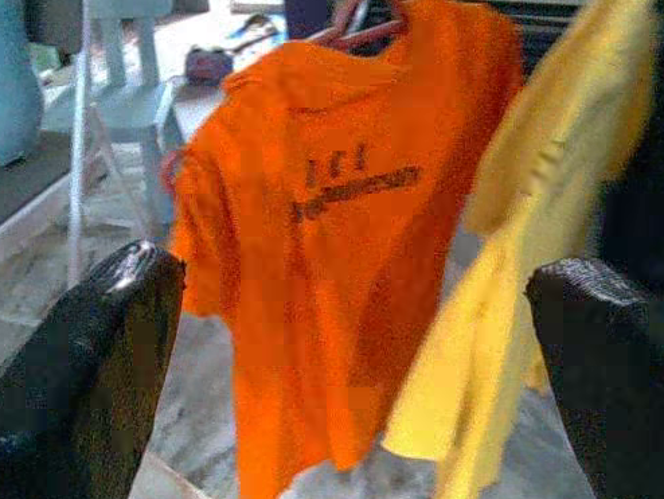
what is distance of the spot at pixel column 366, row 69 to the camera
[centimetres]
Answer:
41 cm
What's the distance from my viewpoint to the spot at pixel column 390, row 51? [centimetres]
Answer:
44 cm
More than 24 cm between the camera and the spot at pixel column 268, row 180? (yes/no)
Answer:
yes
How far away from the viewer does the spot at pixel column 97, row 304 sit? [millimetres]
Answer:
71 mm
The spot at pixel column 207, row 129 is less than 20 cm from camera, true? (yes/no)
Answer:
no
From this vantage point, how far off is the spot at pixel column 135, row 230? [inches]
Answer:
55 in
